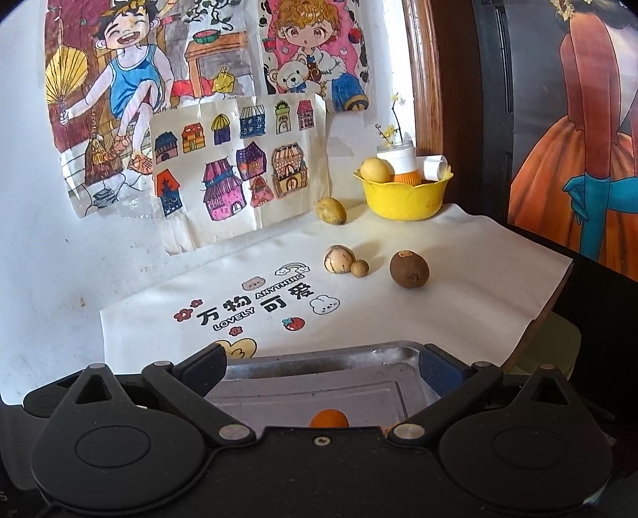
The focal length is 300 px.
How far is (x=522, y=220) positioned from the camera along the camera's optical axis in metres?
0.71

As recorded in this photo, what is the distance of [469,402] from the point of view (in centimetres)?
6.6

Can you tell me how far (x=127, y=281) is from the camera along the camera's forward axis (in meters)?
0.48

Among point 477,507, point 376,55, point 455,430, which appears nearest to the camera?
point 477,507

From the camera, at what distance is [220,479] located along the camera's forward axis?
0.137ft

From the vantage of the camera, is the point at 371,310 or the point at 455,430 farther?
the point at 371,310

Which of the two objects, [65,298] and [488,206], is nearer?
[65,298]

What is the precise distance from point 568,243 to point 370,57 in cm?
69.8

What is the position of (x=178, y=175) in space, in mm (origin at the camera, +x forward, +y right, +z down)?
(461, -251, -175)

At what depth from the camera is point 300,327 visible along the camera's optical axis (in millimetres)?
386

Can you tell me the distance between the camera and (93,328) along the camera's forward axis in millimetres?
460

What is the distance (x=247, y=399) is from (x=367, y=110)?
25.36 inches

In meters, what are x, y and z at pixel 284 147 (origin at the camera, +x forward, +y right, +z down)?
(0.552, -0.075, -0.253)

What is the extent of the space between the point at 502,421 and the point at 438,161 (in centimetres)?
62.1

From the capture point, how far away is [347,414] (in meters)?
0.27

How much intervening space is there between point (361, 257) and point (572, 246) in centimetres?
61.3

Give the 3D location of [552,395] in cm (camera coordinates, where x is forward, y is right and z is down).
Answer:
(6.5, 7.0, 3.7)

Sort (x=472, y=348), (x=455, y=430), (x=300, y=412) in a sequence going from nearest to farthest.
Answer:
1. (x=455, y=430)
2. (x=300, y=412)
3. (x=472, y=348)

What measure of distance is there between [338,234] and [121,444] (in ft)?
1.89

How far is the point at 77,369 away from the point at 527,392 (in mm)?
723

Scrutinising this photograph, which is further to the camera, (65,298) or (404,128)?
(404,128)

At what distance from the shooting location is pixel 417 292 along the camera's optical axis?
1.361ft

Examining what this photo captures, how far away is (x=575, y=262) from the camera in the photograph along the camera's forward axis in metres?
0.60
